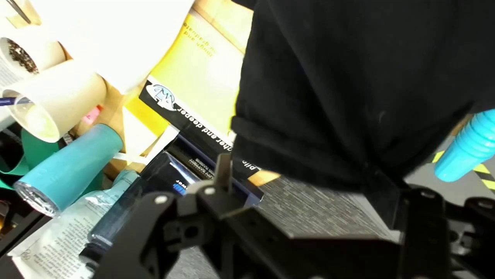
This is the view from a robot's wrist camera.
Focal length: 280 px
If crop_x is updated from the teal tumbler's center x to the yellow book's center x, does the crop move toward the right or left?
right
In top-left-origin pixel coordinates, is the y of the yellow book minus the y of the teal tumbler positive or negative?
negative
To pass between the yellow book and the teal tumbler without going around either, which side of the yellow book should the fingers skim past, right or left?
left
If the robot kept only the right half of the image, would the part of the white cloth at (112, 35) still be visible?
no
